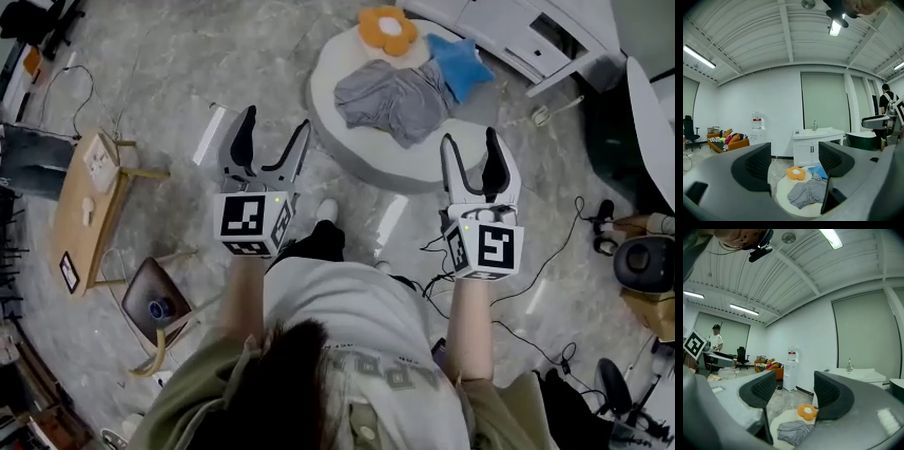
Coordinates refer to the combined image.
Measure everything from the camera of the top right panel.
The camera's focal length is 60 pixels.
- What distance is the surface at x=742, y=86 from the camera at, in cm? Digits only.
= 185.5
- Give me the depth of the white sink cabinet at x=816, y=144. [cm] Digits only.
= 102.0
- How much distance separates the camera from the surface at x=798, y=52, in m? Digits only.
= 1.466
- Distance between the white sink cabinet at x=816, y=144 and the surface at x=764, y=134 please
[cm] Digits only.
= 123.7
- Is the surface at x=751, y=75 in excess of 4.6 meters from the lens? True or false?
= false
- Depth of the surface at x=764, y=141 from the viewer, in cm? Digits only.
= 148.8
